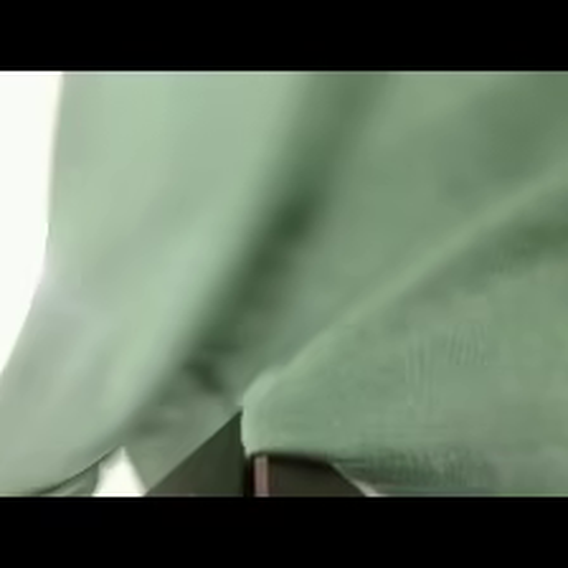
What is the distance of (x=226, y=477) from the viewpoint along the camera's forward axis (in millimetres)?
142
